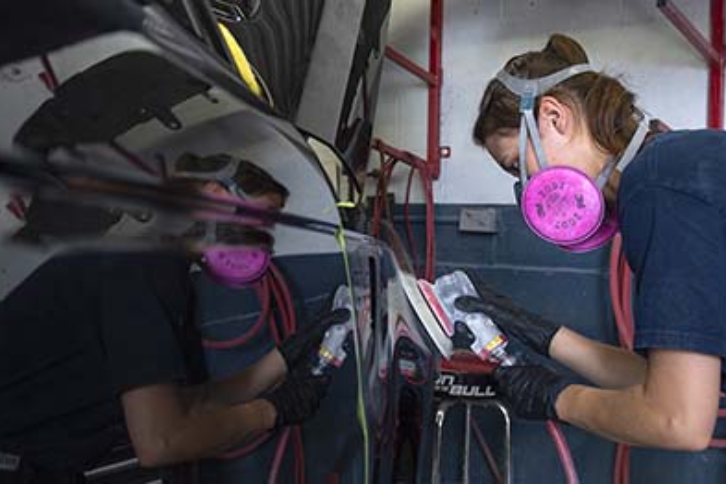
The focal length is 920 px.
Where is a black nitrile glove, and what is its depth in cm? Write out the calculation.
Pixel: (508, 316)
Opposite edges: (462, 296), (551, 340)
Size in the image = sqrt((551 - 462)^2 + (340 - 296)^2) = 99 px
Actual size: about 15.6 cm
Distance = focal length * actual size / size in the image = 920 * 15.6 / 99 = 145.0 cm
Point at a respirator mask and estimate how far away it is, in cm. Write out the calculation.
Pixel: (564, 187)
Opposite edges: (532, 80), (586, 250)
Size in the image = sqrt((586 - 532)^2 + (250 - 80)^2) = 178 px
Actual size: about 22.1 cm
Distance = focal length * actual size / size in the image = 920 * 22.1 / 178 = 114.2 cm
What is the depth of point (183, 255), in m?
0.456
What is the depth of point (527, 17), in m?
1.847
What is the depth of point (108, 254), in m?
0.421
